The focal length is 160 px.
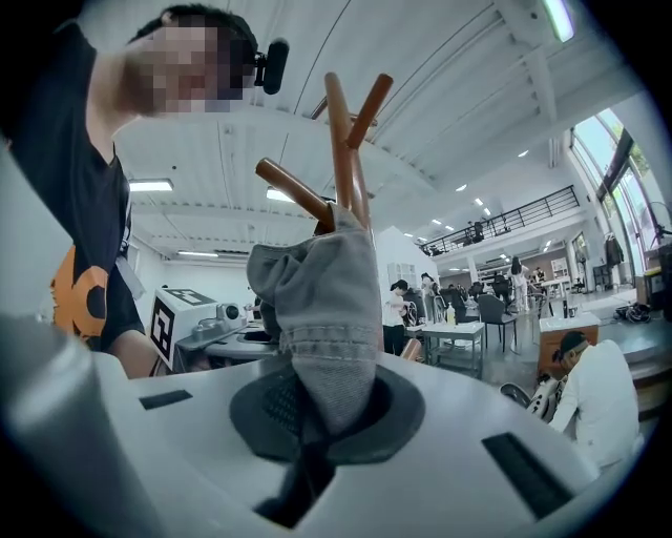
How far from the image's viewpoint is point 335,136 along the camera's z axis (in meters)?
0.164

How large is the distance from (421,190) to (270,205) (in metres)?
2.529

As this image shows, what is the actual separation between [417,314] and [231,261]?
476.1cm

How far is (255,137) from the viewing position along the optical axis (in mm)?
1293

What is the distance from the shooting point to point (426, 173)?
76.24 inches

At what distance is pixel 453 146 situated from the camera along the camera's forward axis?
1.402 meters

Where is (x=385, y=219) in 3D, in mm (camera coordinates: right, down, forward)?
(1059, -1005, 3164)

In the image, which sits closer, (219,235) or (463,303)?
(463,303)

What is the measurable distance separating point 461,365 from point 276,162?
3.629 m

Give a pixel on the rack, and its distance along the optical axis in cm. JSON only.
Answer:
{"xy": [340, 138], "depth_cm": 16.0}

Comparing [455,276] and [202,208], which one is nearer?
[202,208]

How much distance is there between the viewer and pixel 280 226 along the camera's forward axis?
10.960 ft

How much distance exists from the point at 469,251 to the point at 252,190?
6.495 metres

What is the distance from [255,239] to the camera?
3.868 metres

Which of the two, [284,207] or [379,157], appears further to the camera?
[284,207]

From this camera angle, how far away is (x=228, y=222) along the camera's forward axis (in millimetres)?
2884

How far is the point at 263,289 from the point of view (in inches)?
4.17

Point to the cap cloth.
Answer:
(321, 305)

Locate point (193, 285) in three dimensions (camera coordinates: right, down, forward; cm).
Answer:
(-395.4, 51.4, 353.6)
